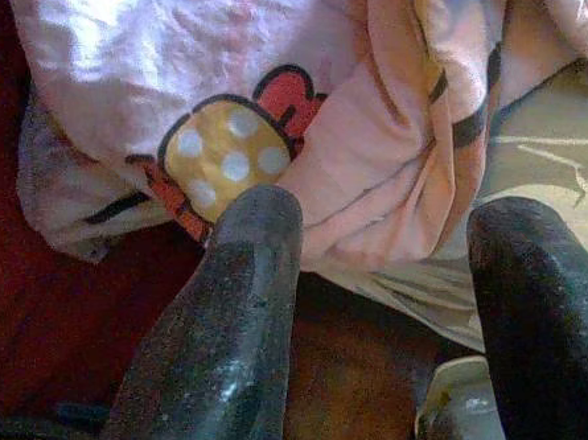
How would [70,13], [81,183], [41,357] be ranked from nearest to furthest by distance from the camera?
[70,13]
[81,183]
[41,357]

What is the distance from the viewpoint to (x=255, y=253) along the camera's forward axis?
0.245 feet

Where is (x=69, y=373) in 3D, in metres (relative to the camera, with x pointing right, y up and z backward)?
(-0.194, -0.132, -0.495)

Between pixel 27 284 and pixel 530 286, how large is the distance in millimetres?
439

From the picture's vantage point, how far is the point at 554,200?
0.25m

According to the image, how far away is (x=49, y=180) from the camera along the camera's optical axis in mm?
381

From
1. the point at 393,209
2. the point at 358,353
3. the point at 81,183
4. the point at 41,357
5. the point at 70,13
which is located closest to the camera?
the point at 393,209

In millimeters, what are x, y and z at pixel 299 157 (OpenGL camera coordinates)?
(2, 28, -245)

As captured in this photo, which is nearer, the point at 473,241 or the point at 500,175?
the point at 473,241

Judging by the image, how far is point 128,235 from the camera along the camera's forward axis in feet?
1.72

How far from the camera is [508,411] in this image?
0.270 feet

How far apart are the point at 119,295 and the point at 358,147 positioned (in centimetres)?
38.6

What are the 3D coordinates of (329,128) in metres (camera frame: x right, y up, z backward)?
(0.015, 0.039, -0.228)

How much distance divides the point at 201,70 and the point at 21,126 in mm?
178

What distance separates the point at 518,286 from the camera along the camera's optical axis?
0.251ft

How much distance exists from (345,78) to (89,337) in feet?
1.26

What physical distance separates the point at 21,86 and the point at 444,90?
28.5 centimetres

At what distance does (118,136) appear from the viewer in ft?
0.90

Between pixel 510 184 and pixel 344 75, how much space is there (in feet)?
0.31

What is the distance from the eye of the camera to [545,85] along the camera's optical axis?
0.23m

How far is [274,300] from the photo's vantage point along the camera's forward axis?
69 mm

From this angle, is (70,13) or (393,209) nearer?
(393,209)
